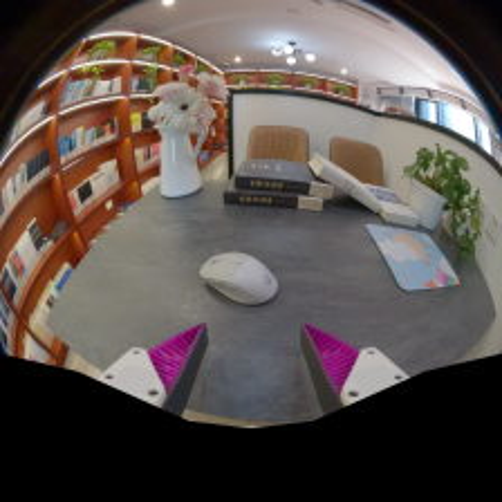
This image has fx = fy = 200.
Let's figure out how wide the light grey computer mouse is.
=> roughly 6.1 cm
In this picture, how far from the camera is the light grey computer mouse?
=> roughly 23.4 cm
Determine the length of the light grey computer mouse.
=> roughly 9.8 cm
